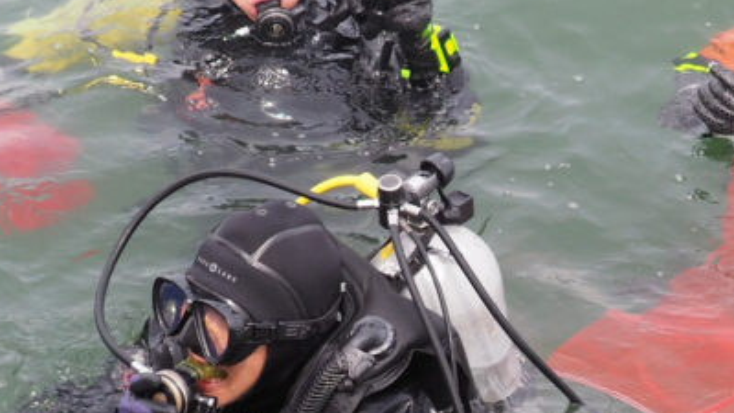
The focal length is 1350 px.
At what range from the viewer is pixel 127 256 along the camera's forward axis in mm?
5754

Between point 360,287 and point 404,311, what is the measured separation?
0.14 meters

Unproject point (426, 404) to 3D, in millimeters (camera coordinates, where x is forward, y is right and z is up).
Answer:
(3821, 169, -565)

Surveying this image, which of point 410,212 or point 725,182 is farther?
point 725,182

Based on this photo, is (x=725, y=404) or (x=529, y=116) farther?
(x=529, y=116)

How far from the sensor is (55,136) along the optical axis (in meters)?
6.47

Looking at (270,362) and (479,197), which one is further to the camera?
(479,197)

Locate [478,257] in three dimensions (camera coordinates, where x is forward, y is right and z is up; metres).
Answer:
(4.10, 0.34, -0.16)

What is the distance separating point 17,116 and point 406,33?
206cm

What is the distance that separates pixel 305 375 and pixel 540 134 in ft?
9.73

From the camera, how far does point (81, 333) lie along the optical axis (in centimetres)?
522

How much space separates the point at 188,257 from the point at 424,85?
4.21 ft

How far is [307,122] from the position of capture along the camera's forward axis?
20.2 feet

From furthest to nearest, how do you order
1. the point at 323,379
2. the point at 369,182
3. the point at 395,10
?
the point at 395,10
the point at 369,182
the point at 323,379

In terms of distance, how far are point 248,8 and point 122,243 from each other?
8.78 feet

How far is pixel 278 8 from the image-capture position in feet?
19.9

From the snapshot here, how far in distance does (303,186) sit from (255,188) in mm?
345

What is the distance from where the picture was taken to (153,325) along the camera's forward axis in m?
4.22

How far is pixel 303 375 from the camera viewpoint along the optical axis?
12.0 ft

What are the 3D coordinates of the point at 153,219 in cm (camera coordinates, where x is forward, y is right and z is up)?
(594, -92, -6)

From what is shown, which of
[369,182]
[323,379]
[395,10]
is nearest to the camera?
[323,379]

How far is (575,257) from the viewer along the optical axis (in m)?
5.64

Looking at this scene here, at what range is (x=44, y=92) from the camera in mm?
6823
